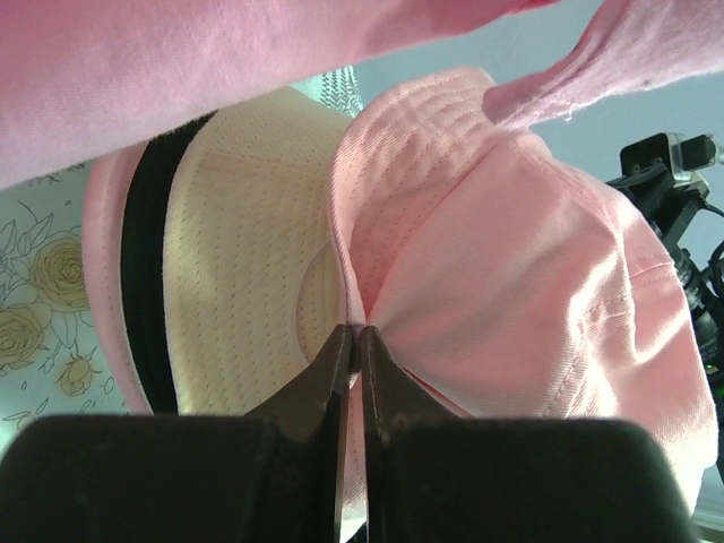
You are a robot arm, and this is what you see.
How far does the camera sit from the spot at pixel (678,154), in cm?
It's about 31.9 cm away.
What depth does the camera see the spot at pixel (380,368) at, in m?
Looks like 0.103 m.
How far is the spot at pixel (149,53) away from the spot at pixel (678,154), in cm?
My estimate is 35.7 cm.
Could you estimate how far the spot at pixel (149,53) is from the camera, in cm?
The camera is 10.4 cm from the spot at pixel (149,53).
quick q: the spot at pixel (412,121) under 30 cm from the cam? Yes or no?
yes
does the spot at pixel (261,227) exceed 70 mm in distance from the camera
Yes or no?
yes
